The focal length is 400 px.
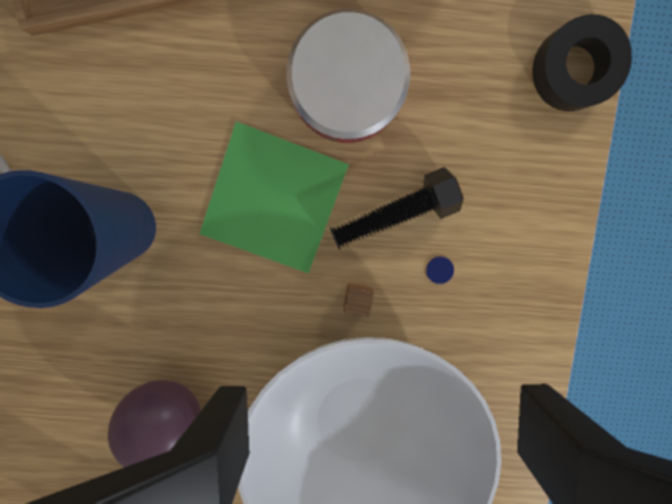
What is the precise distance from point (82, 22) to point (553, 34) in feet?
1.121

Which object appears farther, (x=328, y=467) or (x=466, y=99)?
(x=328, y=467)

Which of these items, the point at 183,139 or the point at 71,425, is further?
the point at 71,425

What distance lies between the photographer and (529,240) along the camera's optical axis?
32.8 cm

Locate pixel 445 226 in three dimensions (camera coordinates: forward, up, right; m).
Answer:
(0.325, 0.021, 0.088)

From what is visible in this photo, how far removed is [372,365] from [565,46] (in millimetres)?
279

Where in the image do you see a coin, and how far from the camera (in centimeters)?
(440, 269), 32.8 centimeters

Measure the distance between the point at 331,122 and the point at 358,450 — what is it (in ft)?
0.890

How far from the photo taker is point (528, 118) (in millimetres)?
313

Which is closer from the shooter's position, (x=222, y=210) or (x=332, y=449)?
(x=222, y=210)

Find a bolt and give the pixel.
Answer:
(414, 205)

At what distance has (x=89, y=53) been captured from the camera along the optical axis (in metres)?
0.302

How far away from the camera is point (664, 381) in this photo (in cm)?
118.6

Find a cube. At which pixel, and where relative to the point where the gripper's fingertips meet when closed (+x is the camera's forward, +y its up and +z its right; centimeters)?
[358, 299], offset (21.5, 0.4, 0.6)

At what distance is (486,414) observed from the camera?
28.4 centimetres

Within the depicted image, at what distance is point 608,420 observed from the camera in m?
1.202

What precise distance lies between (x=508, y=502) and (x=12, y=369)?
445 mm

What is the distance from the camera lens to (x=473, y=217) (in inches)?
12.77

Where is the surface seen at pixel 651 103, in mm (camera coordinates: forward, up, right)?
(1067, 393, 833)

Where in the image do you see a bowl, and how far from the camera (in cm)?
[370, 431], 34.7 cm

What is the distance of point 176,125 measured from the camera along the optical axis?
12.24 inches

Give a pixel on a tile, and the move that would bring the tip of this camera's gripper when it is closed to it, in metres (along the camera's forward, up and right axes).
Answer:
(273, 197), offset (0.219, 0.084, -0.060)

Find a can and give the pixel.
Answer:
(348, 75)
